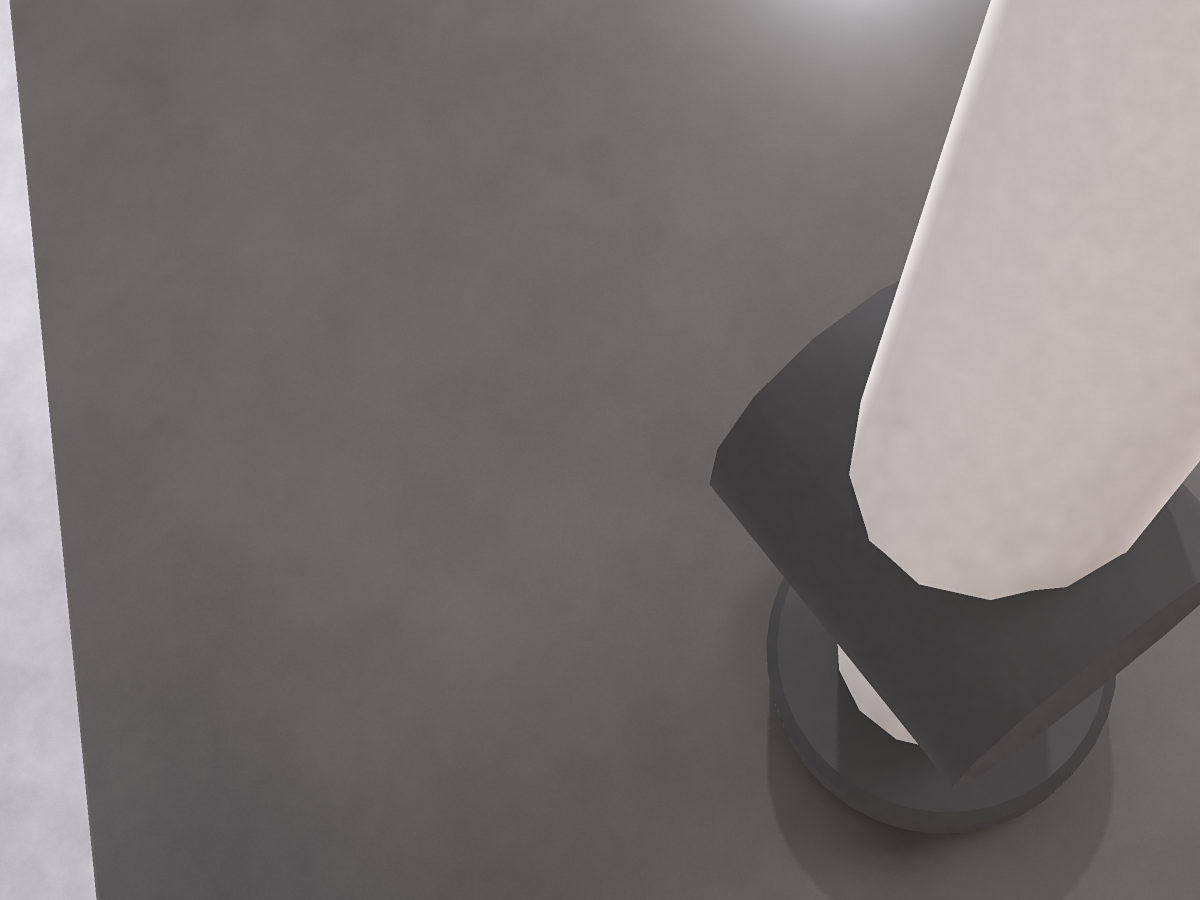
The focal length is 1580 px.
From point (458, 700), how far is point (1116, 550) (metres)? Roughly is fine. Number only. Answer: 0.31
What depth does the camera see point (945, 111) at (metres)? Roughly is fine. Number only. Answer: 0.65
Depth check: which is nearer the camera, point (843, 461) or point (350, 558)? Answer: point (843, 461)
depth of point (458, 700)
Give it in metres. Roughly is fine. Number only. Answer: 0.60
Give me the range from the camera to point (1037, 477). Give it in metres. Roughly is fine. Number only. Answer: 0.30
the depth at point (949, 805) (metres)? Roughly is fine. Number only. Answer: 0.52
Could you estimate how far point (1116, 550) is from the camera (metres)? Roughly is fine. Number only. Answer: 0.34
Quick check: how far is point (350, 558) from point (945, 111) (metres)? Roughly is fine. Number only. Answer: 0.30
